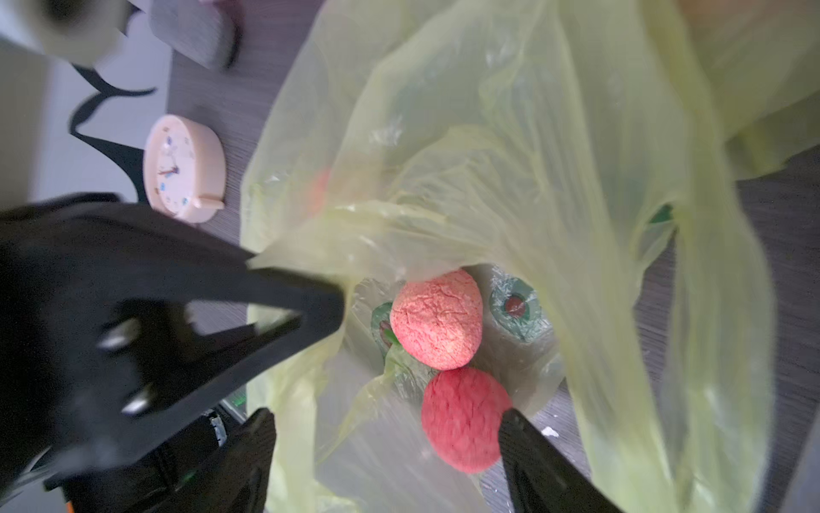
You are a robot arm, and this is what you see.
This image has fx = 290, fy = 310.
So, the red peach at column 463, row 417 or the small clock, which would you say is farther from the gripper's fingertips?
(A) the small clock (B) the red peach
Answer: A
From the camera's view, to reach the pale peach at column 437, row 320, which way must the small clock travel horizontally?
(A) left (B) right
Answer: B
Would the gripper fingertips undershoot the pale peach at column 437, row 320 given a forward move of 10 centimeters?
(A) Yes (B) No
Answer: B
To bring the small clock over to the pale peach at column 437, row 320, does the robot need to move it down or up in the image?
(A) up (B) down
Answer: B
